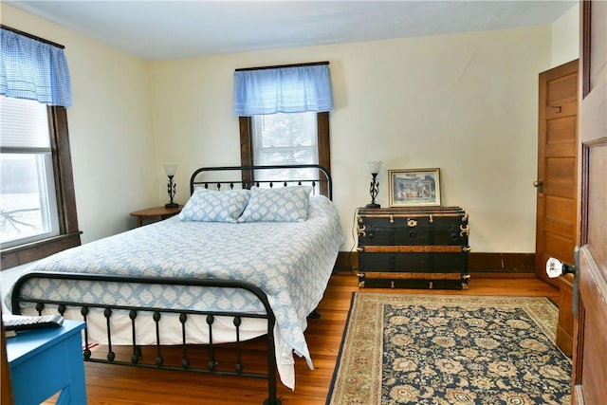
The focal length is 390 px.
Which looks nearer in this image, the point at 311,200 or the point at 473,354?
the point at 473,354

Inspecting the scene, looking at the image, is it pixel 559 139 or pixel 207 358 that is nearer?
pixel 207 358

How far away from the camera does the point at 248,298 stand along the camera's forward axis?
193cm

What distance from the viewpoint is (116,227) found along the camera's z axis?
387 centimetres

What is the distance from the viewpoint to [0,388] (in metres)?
0.56

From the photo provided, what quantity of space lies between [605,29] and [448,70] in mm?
3359

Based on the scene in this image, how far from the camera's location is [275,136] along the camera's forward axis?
13.8ft

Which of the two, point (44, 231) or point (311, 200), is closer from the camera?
point (44, 231)

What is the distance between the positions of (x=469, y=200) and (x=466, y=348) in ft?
6.09

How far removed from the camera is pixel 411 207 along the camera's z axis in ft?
12.8

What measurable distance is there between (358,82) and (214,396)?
10.3ft

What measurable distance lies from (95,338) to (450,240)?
2.83m

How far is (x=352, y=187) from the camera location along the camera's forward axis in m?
4.10

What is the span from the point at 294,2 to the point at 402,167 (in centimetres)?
190

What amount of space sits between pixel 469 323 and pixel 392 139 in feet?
6.36

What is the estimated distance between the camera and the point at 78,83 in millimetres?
3402

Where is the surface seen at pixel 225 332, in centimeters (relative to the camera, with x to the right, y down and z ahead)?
(-40, 66, 200)

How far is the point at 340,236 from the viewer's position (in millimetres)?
3896

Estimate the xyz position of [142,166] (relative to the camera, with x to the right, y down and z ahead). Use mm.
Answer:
(-1755, -393, 4277)

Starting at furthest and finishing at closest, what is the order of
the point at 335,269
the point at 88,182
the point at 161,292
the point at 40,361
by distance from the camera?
the point at 335,269
the point at 88,182
the point at 161,292
the point at 40,361

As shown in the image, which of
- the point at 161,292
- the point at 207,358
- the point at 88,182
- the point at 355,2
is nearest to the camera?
the point at 161,292

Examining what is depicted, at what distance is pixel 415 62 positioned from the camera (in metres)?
3.86

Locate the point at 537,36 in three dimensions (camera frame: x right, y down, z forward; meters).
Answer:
(2.16, -1.53, 3.62)
